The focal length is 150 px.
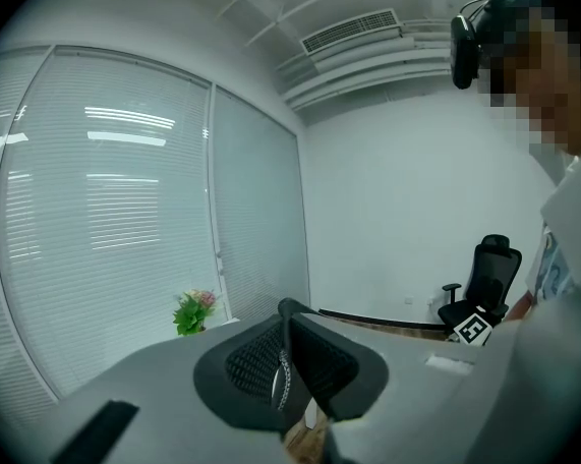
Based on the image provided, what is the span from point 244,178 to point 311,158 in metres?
1.18

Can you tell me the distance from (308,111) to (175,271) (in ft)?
7.99

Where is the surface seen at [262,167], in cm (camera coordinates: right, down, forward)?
(-24.6, -56.2, 126.4)

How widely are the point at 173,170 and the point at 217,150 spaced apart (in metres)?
0.34

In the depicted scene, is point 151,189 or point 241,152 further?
point 241,152

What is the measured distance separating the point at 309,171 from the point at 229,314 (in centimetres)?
181.6

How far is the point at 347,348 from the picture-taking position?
60 mm

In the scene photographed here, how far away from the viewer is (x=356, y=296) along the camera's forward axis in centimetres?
178.3

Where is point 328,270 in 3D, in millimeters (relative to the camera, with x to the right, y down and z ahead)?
(487, 494, 1921)

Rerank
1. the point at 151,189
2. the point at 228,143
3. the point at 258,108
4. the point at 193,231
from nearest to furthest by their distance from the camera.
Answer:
the point at 151,189
the point at 193,231
the point at 228,143
the point at 258,108

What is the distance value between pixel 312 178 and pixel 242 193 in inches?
44.77

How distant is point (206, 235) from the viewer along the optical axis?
0.83 m

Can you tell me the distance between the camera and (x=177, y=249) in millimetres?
689

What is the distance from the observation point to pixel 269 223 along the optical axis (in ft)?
4.25

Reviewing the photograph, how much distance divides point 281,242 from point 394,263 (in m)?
1.29

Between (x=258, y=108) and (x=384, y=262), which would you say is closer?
(x=258, y=108)

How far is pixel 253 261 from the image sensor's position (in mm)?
1120

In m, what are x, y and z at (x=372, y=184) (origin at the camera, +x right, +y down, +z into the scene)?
(0.930, -0.538, 1.582)

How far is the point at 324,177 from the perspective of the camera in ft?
6.06

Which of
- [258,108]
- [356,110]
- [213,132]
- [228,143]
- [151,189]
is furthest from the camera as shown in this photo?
[356,110]

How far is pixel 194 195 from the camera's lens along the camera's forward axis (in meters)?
0.79

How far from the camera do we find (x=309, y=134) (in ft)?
6.22
